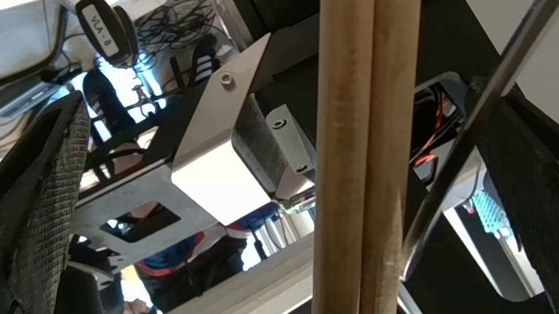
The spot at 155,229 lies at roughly 17 inches from the camera.
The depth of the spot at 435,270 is 11 inches.
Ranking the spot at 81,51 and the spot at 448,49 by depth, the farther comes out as the spot at 81,51.
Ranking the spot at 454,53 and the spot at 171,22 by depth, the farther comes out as the spot at 171,22.
